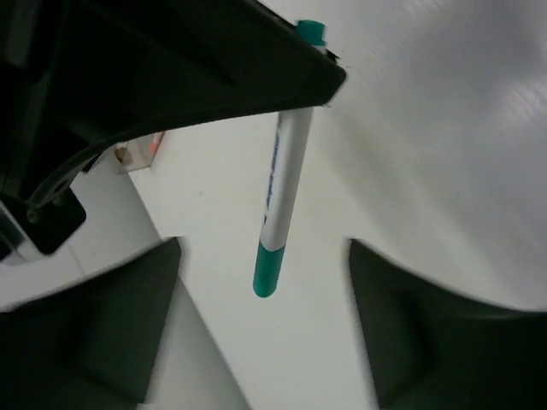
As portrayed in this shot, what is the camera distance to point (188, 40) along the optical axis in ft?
0.322

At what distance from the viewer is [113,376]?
86mm

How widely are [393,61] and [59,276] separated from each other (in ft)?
2.188

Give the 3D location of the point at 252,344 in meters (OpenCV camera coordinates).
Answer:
(-0.038, 0.217, 0.521)

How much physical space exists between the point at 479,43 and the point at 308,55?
170mm

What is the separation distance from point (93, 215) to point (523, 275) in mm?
743

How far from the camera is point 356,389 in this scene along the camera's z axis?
0.373 m

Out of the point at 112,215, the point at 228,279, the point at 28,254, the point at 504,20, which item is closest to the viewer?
the point at 28,254

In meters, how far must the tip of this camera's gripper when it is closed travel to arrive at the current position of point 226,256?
0.369

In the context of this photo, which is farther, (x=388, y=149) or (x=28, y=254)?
(x=388, y=149)

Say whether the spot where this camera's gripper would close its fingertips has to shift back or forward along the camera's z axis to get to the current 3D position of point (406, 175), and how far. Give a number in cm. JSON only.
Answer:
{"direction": "forward", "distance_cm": 11.8}

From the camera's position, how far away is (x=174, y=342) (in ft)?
2.156

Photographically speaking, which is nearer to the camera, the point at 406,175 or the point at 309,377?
the point at 406,175

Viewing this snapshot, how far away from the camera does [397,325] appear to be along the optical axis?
0.085 metres

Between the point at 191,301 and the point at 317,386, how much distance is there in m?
0.367

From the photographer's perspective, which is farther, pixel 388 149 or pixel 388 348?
pixel 388 149

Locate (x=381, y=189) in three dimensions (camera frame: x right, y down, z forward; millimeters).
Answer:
(90, -14, 287)

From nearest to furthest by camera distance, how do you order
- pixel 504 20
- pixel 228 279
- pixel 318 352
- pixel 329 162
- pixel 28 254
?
pixel 28 254 → pixel 504 20 → pixel 329 162 → pixel 318 352 → pixel 228 279

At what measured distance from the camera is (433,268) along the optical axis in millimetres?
270

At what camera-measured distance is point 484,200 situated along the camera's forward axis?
0.230 meters

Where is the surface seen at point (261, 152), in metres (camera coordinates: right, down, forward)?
(-0.018, -0.061, 0.389)

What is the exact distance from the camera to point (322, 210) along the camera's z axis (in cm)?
34.3

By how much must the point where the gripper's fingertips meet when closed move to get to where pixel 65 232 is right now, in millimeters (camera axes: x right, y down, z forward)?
(-105, -4, 27)

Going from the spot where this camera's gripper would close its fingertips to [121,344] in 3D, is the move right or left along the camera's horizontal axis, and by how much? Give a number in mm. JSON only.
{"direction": "left", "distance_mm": 36}

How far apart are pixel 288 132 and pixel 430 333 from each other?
0.271ft

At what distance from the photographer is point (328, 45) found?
28.8 centimetres

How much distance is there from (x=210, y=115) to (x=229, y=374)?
25.31 inches
